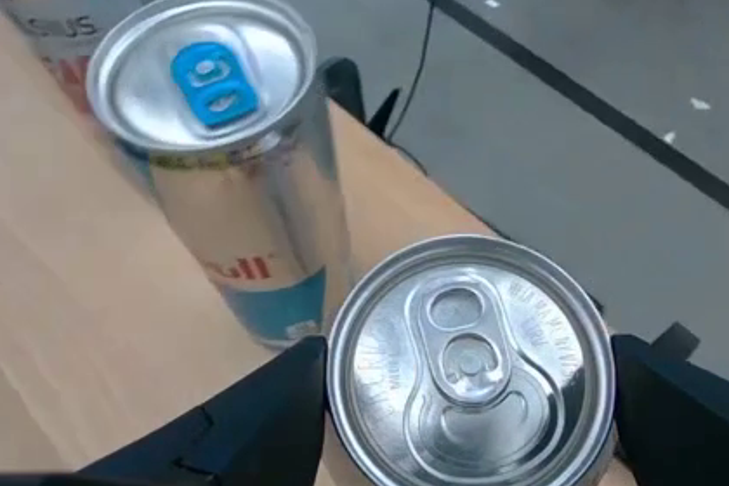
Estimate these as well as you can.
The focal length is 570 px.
the blue-tabbed can at (214,91) side relative to gripper (left/right) ... Left
forward TCP travel left to the blue-tabbed can at (214,91) ... 39 mm
the silver can at (471,361) separation from fingertips ... 6 mm
